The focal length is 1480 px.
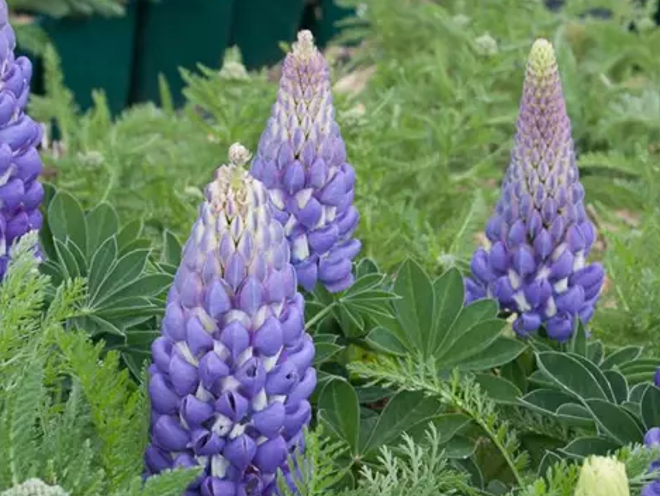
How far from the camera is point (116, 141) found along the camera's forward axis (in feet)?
8.38

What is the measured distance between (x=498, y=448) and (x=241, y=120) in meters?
1.24

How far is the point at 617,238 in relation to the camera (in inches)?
91.8

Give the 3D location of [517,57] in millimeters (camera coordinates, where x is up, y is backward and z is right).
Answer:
(414, -3233, 407)

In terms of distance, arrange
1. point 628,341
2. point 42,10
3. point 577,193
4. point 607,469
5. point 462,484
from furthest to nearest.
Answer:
1. point 42,10
2. point 628,341
3. point 577,193
4. point 462,484
5. point 607,469

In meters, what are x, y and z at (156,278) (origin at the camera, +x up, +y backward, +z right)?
(-0.03, -1.67, -0.20)

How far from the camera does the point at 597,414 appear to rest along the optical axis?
1.52m

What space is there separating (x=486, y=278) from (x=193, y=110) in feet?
4.09

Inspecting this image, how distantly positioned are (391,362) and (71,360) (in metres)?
0.37

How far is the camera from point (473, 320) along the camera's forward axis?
5.37ft

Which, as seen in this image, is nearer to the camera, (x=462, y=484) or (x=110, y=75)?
(x=462, y=484)

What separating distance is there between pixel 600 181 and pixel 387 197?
21.7 inches

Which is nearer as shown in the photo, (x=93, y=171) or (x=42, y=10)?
(x=93, y=171)

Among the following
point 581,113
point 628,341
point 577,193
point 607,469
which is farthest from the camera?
point 581,113

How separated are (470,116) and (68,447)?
5.93 feet

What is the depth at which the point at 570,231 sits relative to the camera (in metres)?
1.69

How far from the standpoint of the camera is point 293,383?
132cm

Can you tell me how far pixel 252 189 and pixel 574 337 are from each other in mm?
639

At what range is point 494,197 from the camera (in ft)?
9.41

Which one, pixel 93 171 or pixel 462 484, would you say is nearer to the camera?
pixel 462 484

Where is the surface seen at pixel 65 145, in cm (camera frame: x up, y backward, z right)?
(19, -282, -50)

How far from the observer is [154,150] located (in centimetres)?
295

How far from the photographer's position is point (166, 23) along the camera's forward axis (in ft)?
15.1
